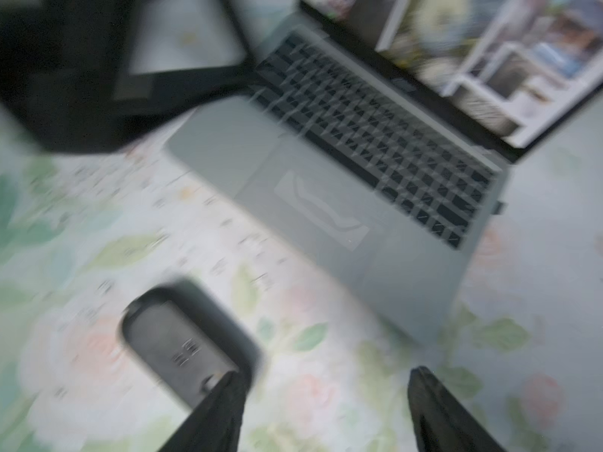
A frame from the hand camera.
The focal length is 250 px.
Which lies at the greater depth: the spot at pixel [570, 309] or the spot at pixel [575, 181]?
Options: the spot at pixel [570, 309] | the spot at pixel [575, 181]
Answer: the spot at pixel [575, 181]
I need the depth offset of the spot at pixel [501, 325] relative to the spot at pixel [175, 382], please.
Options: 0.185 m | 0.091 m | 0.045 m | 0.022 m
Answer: 0.045 m
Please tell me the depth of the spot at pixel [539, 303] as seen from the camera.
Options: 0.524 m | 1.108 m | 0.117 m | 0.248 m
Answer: 0.248 m
